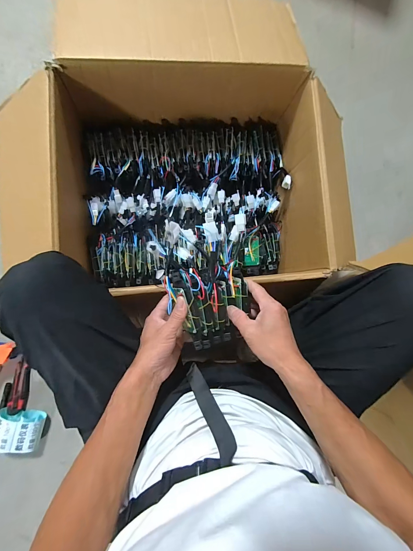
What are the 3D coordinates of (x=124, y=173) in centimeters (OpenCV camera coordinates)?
(-20.4, -25.3, 64.0)

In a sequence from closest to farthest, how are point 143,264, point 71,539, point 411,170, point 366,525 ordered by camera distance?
point 366,525
point 71,539
point 143,264
point 411,170

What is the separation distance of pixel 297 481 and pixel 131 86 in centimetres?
70.5

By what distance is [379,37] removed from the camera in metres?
0.918

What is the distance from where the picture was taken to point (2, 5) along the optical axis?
2.388ft

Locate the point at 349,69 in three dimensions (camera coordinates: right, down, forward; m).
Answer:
(0.471, -0.678, 0.859)

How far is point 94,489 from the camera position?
1.078 ft

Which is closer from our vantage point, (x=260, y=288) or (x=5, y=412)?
(x=260, y=288)

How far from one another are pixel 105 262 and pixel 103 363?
0.297m

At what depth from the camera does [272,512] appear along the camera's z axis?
0.245 meters

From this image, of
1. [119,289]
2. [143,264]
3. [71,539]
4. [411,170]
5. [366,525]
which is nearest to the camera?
[366,525]

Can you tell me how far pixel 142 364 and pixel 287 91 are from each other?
0.638 meters

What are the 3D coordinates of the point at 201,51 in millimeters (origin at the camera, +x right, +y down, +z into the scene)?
(-11, -441, 506)

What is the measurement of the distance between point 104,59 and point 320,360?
65.5 cm

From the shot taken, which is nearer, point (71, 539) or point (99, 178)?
point (71, 539)

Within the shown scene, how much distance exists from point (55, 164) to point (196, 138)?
34.7 cm

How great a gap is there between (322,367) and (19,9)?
3.943 ft

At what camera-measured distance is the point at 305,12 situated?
31.87 inches

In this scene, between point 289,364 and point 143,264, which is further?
point 143,264

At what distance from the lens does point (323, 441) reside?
359 mm

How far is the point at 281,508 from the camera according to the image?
0.251 metres

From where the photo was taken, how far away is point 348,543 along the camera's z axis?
219 millimetres

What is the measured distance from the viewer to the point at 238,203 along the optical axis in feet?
2.299
